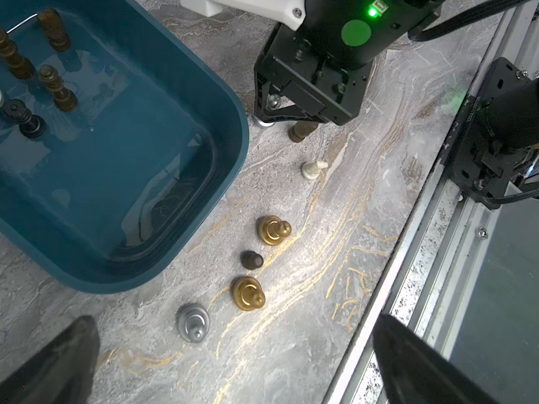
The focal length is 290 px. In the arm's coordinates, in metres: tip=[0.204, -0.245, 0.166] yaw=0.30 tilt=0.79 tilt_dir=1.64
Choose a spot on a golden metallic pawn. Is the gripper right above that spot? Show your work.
Golden metallic pawn: pixel (275, 229)
Where the gripper would land: (198, 291)
Offset right in the picture ≈ 0.059 m
Offset up in the picture ≈ 0.045 m
Picture right, in the arm's axes = (cos(yaw), sin(yaw)) = (cos(0.30), sin(0.30)) = (0.955, 0.296)
Picture up, in the arm's axes = (-sin(yaw), cos(yaw)) = (-0.296, 0.955)
Move = offset right × picture right + offset up × picture up = 0.059 × (0.955, 0.296) + 0.045 × (-0.296, 0.955) = (0.043, 0.060) m
Goal = tip + move = (0.204, -0.245) + (0.043, 0.060) = (0.247, -0.185) m
Distance to move = √(0.043² + 0.060²) = 0.074 m
Lined up (within 0.02 m)? 0.074 ≥ 0.02, so no
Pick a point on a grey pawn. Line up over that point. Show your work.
Grey pawn: pixel (191, 318)
Where the gripper would land: (198, 291)
Offset right in the picture ≈ -0.006 m
Offset up in the picture ≈ -0.018 m
Picture right, in the arm's axes = (cos(yaw), sin(yaw)) = (cos(0.30), sin(0.30)) = (0.955, 0.296)
Picture up, in the arm's axes = (-sin(yaw), cos(yaw)) = (-0.296, 0.955)
Move = offset right × picture right + offset up × picture up = -0.006 × (0.955, 0.296) + (-0.018) × (-0.296, 0.955) = (0.000, -0.019) m
Goal = tip + move = (0.204, -0.245) + (0.000, -0.019) = (0.204, -0.264) m
Distance to move = √(0.000² + (-0.019)²) = 0.019 m
Lined up to begin with (within 0.02 m)? 0.019 < 0.02, so yes
